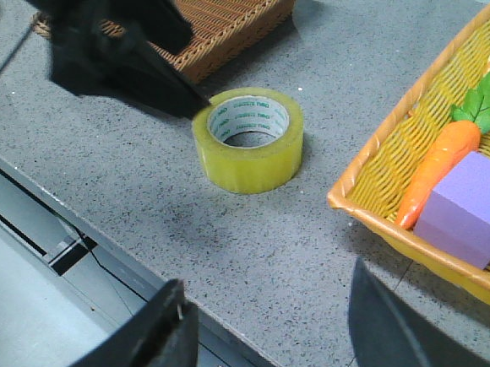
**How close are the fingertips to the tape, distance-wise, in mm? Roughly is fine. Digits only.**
277

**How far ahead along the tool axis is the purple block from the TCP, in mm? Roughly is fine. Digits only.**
183

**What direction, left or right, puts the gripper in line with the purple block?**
right

